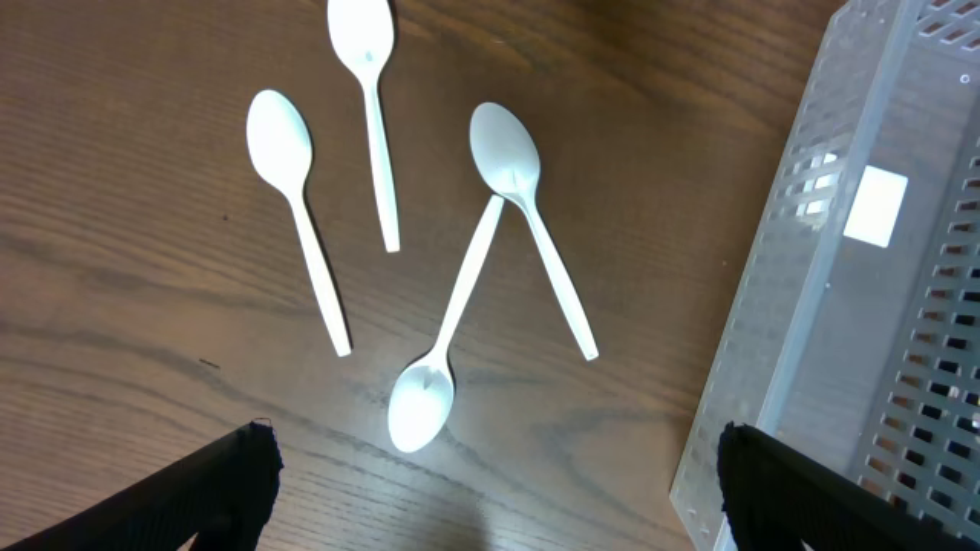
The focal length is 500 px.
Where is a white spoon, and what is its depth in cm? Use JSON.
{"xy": [501, 144], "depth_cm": 29.9}
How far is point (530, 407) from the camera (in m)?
0.308
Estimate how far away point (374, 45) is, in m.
0.295
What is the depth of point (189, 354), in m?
0.306
